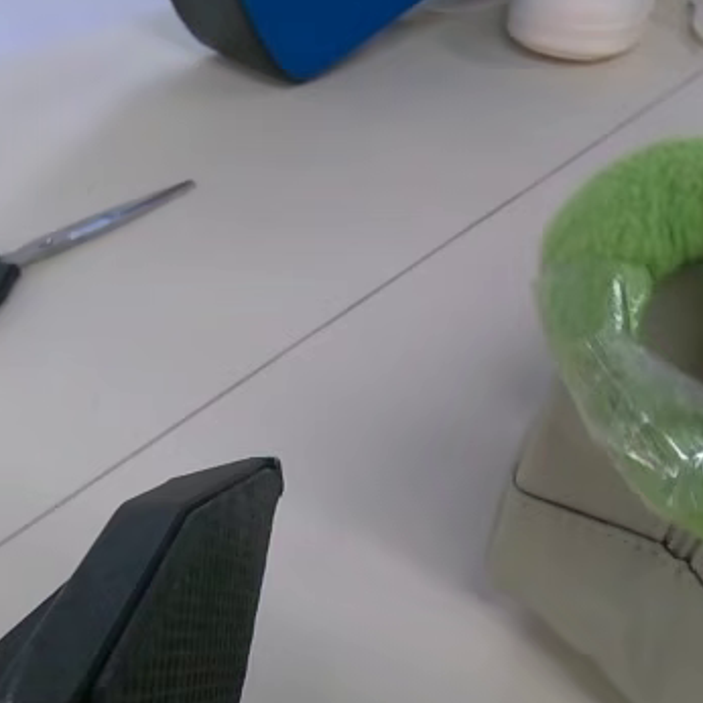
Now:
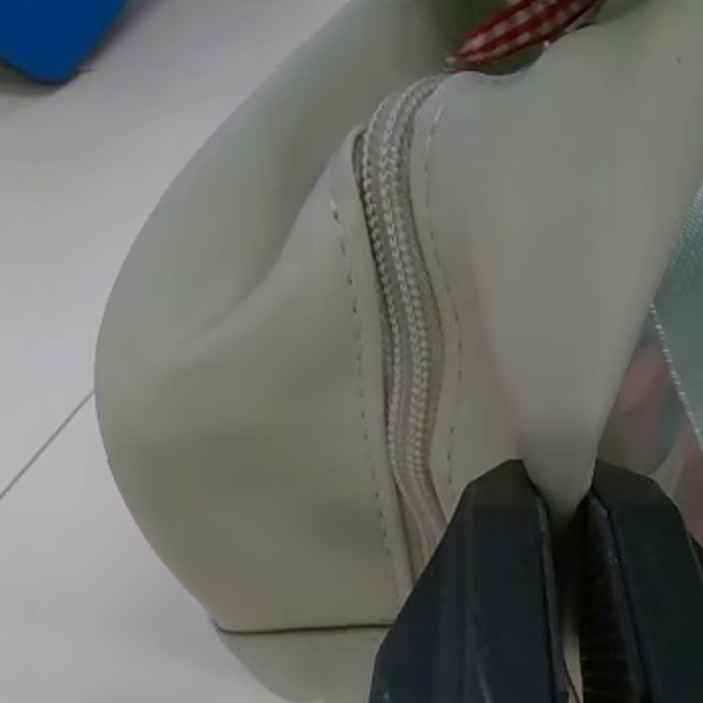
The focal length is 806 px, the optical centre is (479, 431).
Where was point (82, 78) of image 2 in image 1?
[319, 83]
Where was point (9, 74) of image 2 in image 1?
[260, 62]
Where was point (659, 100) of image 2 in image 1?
out of view
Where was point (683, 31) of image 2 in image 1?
out of view
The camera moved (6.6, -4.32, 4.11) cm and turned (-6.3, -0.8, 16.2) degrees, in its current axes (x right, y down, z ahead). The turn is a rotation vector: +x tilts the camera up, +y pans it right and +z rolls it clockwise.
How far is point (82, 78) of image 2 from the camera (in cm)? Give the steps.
Same point in image 1: (319, 83)
Lens distortion: too large to triangulate
Depth by eye ~ 47.0 cm
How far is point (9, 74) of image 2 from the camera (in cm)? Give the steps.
Same point in image 1: (260, 62)
Lens distortion: too large to triangulate
Depth by eye ~ 46.0 cm
